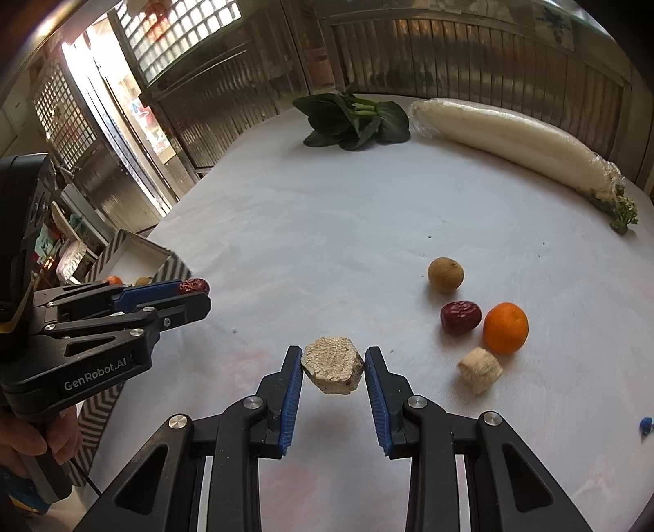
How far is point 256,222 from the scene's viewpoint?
256mm

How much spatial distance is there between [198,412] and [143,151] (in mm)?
2005

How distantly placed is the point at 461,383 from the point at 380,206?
0.169 meters

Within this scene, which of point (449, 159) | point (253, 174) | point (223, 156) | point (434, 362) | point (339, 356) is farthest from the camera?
point (223, 156)

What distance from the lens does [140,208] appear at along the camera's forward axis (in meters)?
1.547

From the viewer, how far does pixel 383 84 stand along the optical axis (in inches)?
15.61

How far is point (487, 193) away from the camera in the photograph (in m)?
0.207

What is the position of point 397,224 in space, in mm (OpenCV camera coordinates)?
(59, -57, 209)

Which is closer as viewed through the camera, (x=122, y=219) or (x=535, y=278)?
(x=535, y=278)

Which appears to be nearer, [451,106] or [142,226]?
[451,106]

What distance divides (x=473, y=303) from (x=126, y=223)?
2584 mm

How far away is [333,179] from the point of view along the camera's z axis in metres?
0.269

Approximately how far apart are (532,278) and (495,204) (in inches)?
3.43

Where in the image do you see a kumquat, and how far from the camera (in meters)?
(505, 328), 0.121 meters

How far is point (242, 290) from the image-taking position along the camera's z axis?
0.210m

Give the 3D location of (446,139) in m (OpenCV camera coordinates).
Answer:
(0.160, -0.204, 0.270)

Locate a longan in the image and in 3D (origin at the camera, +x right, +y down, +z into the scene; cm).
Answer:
(445,274), at (7.7, -1.0, 15.3)

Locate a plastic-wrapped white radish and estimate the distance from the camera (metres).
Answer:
[515,141], 0.197 metres

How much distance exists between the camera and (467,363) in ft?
0.390

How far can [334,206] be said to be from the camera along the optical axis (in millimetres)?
242
